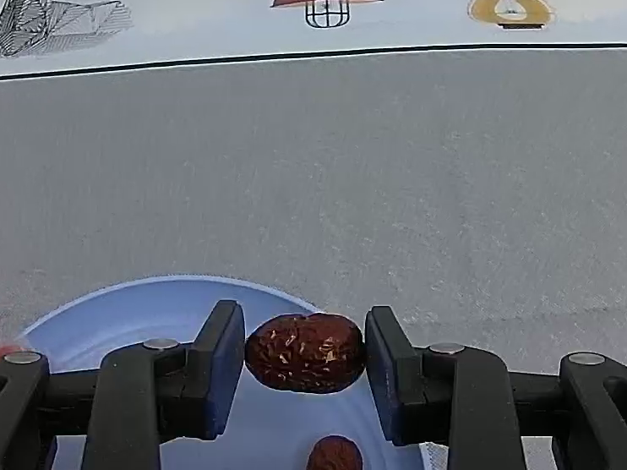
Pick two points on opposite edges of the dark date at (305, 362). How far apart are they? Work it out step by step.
True span: about 1.7 cm
Opposite edges: (305, 315), (305, 391)
Apparent span = 391 - 315 = 76 px
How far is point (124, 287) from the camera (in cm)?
27.6
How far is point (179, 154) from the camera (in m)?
0.375
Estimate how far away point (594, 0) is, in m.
0.449
